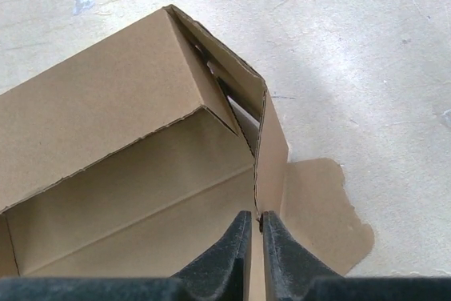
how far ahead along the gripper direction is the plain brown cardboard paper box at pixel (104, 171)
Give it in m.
0.067 m
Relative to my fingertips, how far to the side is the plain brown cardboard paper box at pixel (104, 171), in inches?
Left by 4.0 in
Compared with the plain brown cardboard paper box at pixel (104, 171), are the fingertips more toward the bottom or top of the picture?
Bottom
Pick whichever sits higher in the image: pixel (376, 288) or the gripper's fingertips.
The gripper's fingertips
